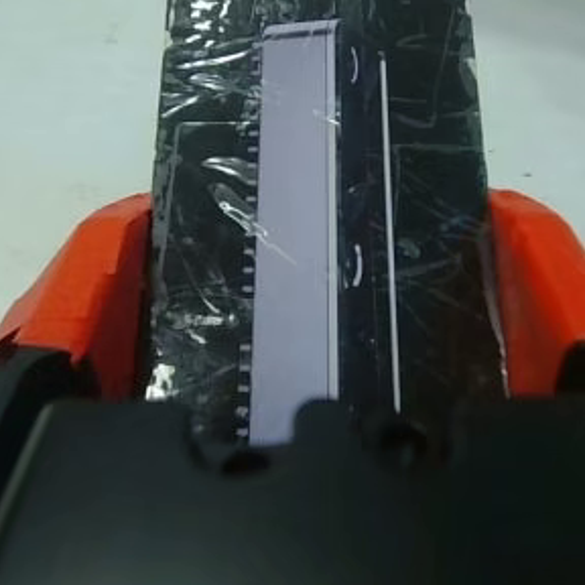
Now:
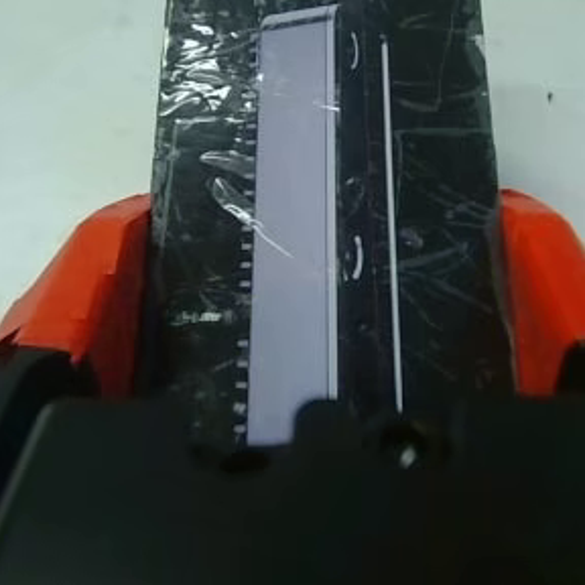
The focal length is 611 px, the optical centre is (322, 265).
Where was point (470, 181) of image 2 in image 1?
moved
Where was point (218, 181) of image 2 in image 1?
moved
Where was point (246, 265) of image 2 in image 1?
moved
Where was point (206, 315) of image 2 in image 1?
moved
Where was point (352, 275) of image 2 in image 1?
moved
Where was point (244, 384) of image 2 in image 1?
moved
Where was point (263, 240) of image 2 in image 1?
moved
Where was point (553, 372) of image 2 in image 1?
on the gripper
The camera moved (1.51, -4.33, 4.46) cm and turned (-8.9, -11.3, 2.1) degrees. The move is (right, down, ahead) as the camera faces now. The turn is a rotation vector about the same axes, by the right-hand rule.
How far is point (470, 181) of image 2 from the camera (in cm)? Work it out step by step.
In image 1: it moved, so can't triangulate
Depth by eye ~ 11.3 cm
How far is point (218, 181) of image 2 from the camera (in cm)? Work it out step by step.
In image 1: it moved, so can't triangulate
Depth by eye ~ 11.5 cm
